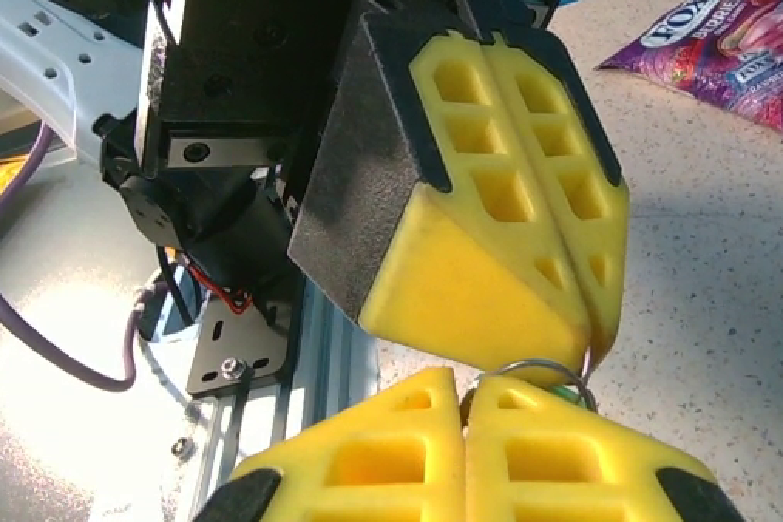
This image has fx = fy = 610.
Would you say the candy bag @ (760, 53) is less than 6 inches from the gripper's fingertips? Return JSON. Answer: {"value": false}
